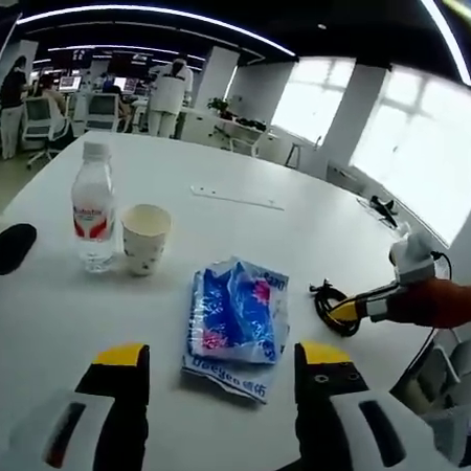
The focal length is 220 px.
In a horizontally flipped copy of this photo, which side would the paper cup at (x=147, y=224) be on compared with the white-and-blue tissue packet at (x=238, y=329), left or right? right
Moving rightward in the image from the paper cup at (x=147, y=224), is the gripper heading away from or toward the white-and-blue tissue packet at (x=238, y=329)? toward
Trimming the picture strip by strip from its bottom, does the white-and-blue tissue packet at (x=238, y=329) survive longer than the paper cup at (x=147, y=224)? no
